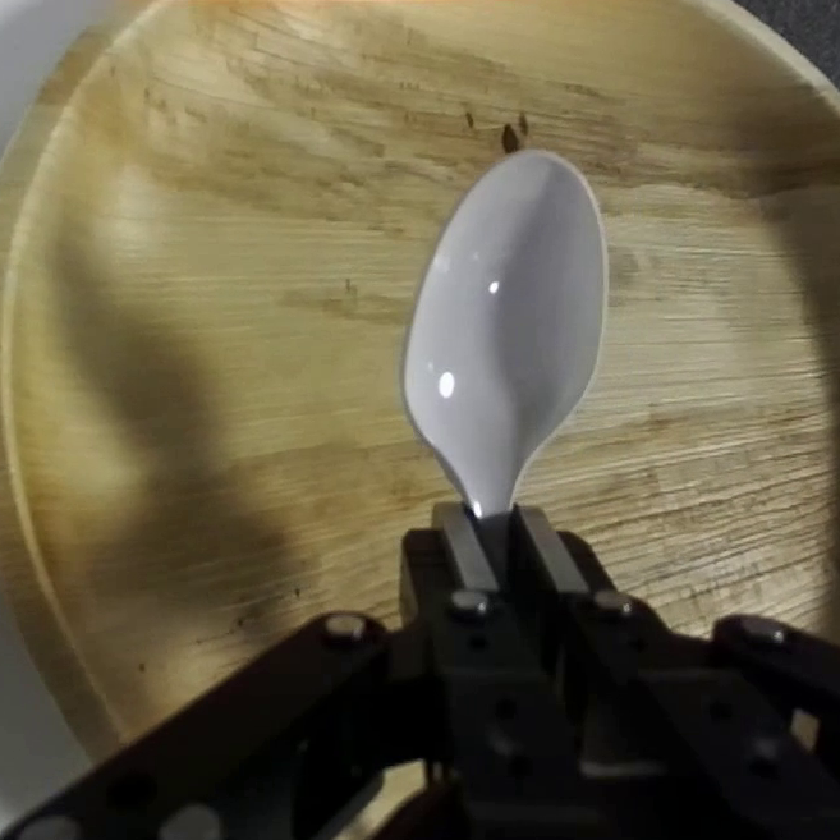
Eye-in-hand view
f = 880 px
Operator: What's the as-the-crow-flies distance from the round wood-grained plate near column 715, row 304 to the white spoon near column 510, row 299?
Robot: Roughly 10.5 cm
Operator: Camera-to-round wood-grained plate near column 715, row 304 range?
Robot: Roughly 24.3 cm
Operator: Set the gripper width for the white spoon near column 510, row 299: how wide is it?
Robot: Roughly 3.8 cm
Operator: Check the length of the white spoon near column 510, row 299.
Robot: Roughly 6.3 cm
